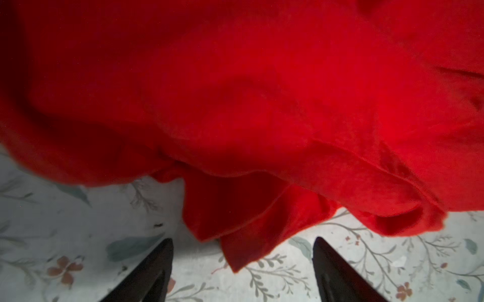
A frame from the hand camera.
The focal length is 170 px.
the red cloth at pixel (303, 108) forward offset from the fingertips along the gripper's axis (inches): 0.9
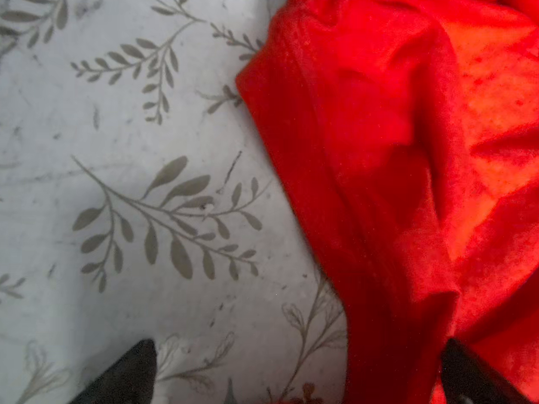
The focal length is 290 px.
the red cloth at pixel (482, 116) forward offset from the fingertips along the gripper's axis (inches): 2.9
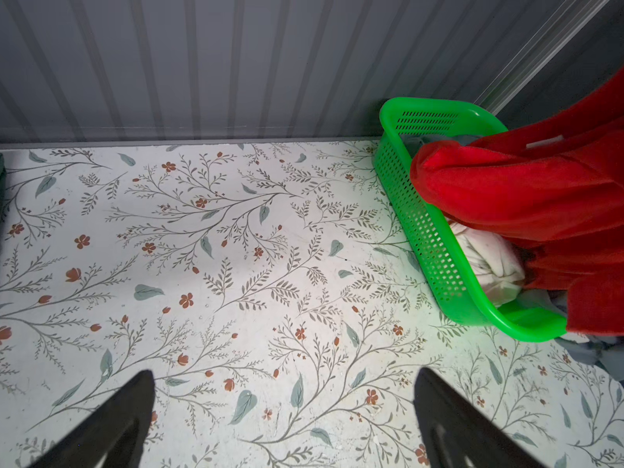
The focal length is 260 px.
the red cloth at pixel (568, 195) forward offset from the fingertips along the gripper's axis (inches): 6.3
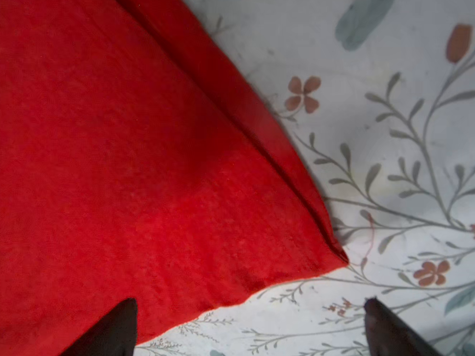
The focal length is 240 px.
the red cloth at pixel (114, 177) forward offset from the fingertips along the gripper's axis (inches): 2.1
